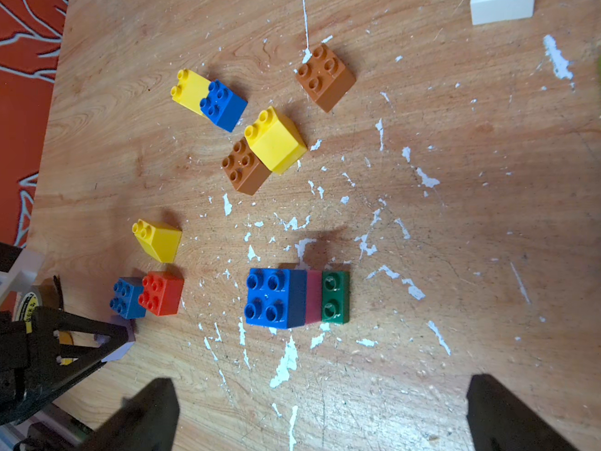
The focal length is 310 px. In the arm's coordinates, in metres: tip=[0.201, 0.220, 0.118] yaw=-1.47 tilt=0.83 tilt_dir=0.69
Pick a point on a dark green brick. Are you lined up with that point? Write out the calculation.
Dark green brick: at (335, 279)
Going straight down, the gripper lands at: (415, 341)
Error right in the image ≈ -0.048 m
Error up in the image ≈ 0.033 m
Image right, in the arm's axes = (cos(yaw), sin(yaw)) = (cos(-1.47), sin(-1.47)) = (0.101, -0.995)
Image up, in the arm's axes = (-sin(yaw), cos(yaw)) = (0.995, 0.101)
Move = error right × image right + error up × image up = -0.048 × (0.101, -0.995) + 0.033 × (0.995, 0.101) = (0.028, 0.051) m
Target = tip + move = (0.201, 0.220) + (0.028, 0.051) = (0.229, 0.271) m
Distance to move = √(0.028² + 0.051²) = 0.058 m
Lined up (within 0.02 m)? 0.058 ≥ 0.02, so no
